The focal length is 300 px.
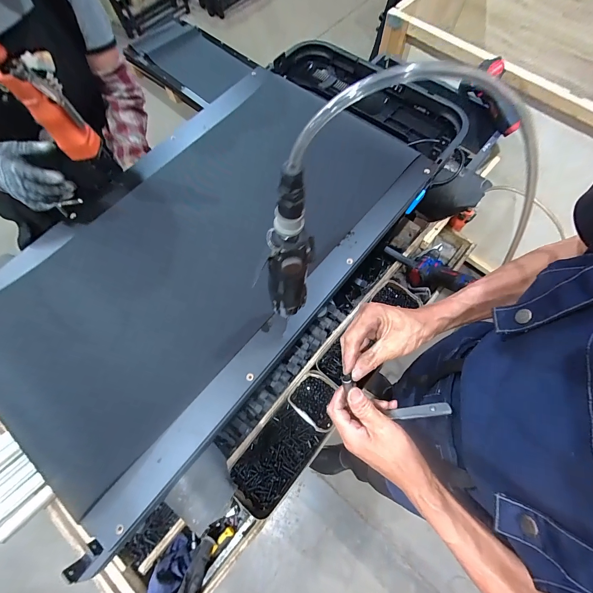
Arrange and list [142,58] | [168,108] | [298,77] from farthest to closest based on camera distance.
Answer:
1. [168,108]
2. [142,58]
3. [298,77]

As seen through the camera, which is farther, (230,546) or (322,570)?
(322,570)

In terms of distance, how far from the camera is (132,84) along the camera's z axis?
27.58 inches

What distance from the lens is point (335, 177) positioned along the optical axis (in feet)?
2.467

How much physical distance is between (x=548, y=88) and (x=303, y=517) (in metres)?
1.616

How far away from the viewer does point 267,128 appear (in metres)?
0.622

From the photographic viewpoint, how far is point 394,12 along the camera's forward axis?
3.189ft

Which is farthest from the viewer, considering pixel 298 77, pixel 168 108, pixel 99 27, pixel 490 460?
pixel 168 108

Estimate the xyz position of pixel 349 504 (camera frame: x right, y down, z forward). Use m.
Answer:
(0.207, 0.813, 1.172)

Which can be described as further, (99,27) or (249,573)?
(249,573)

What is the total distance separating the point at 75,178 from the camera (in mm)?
738

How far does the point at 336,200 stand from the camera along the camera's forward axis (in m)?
0.825

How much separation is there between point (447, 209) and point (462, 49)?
1.986 feet

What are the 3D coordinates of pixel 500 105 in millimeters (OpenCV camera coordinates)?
(587, -549, 863)

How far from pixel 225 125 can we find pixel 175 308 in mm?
368

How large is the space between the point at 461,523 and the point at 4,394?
0.645 m

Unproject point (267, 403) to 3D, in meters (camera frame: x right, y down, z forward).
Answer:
(-0.067, 0.247, 0.690)

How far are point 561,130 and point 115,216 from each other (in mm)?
1187

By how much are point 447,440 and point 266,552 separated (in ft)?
3.541

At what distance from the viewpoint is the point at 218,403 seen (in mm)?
460

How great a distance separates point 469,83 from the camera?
0.866 meters

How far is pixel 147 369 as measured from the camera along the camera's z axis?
0.532 m

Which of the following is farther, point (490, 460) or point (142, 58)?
point (142, 58)
